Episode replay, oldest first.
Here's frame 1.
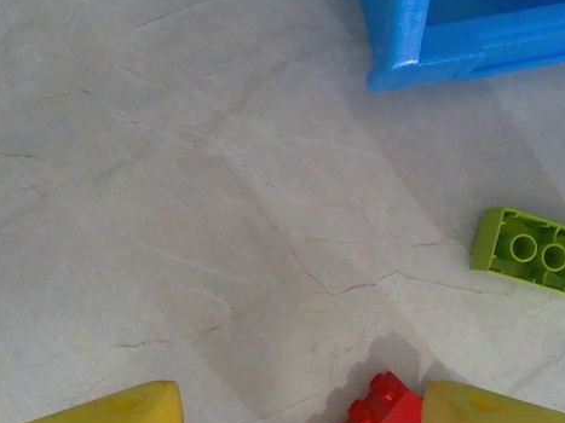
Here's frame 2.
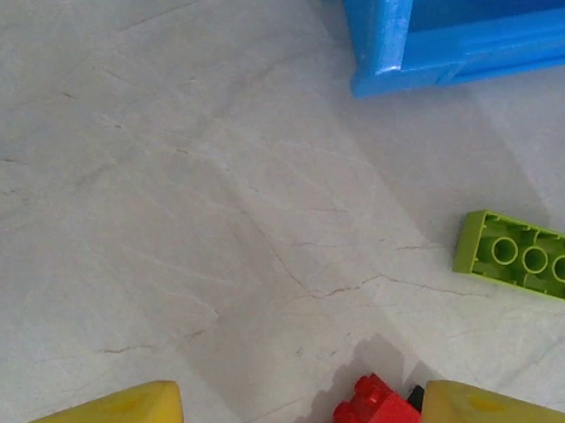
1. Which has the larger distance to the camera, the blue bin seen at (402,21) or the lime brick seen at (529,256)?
lime brick
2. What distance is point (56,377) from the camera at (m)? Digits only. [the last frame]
0.219
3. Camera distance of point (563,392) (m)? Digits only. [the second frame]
0.239
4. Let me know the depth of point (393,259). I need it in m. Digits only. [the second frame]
0.237
